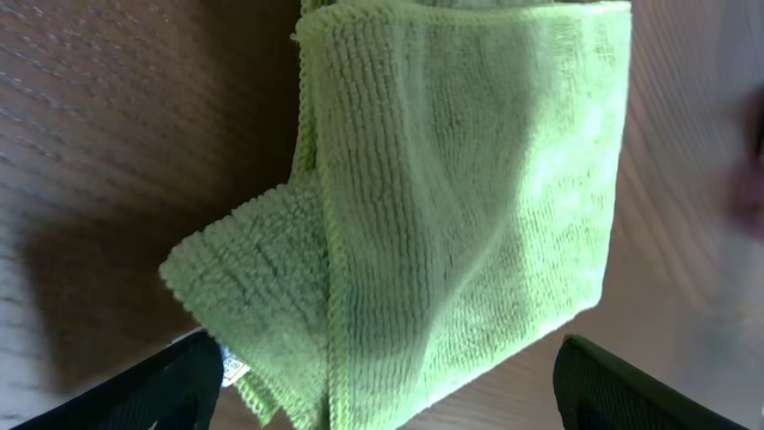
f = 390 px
How far the fingers are from the cloth @ (396, 269), in m?

0.021 m.

